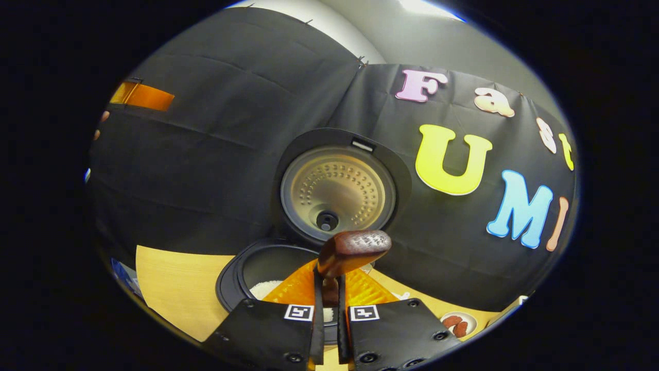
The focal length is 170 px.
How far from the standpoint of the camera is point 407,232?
617mm

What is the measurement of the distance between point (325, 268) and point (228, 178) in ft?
2.931

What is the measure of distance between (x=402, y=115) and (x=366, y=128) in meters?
0.216

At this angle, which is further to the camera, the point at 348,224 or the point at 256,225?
the point at 256,225

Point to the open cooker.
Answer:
(260, 265)

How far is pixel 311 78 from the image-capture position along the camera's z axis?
33.67 inches

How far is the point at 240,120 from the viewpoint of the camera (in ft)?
2.325

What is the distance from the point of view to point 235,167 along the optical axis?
0.792 m

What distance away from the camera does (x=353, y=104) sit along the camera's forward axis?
3.001ft

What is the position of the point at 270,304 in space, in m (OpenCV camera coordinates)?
(-0.032, 0.070, 0.063)

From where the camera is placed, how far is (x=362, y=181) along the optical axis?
0.836 feet

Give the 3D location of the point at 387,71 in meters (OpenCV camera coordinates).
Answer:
(0.397, -0.925, 0.833)

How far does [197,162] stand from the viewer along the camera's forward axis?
63.5 cm

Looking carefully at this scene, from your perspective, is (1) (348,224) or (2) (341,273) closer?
(2) (341,273)

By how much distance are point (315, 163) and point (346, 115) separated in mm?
836

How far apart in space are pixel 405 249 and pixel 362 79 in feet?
4.037

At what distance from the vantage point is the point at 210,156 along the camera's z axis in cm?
67.4
